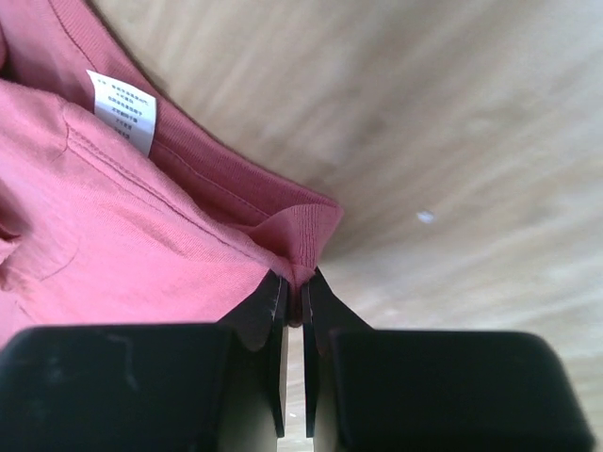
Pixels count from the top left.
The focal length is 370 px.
line length the cloth at 118,235 to the small white tag at 124,107: 8 cm
the small white tag width, estimated: 3 cm
camera range to the cloth: 19 cm
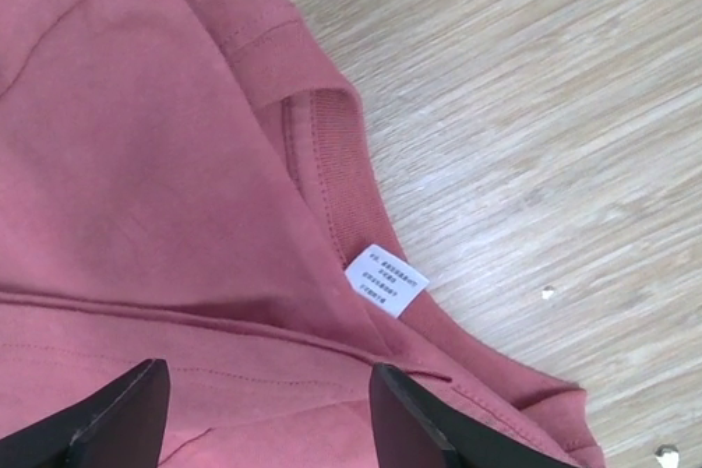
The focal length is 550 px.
line length the small white tag at 380,277 to the cloth at 98,175: 10 cm
camera range to the cloth: 18 cm
